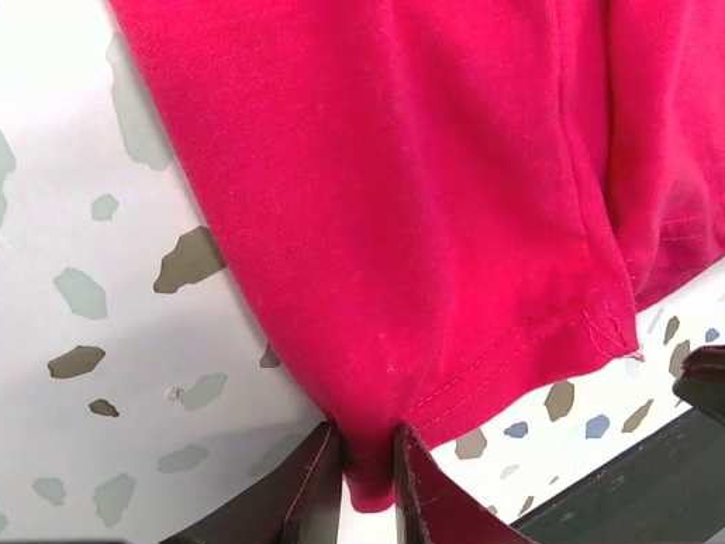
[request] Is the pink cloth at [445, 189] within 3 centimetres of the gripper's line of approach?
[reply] Nope.
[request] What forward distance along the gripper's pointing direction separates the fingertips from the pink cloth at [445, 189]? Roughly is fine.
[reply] ~4 centimetres.
